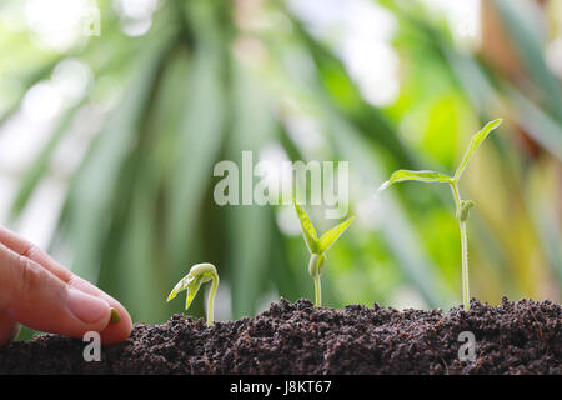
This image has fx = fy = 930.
Q: How far away from the viewer does the green sprout at (456,194) sit?
A: That's 29.9 centimetres.
Q: Please give distance of the green stem at (462,248) from the green leaf at (415,176).
A: Estimated: 3.0 centimetres.
Q: How far does the camera sit from the green leaf at (415,176)?
A: That's 29.3 centimetres.
Q: I'd like the distance from the camera to the green stem at (462,248).
A: I'd say 30.2 centimetres.
Q: What's the depth of the spot at pixel (282,333) in this frame?
A: Approximately 30.0 centimetres.
Q: What distance separates the spot at pixel (5,278) from the camera?
A: The depth is 30.4 centimetres.
Q: Would you say the spot at pixel (461,334) sits under 13 centimetres away from the camera?
A: no
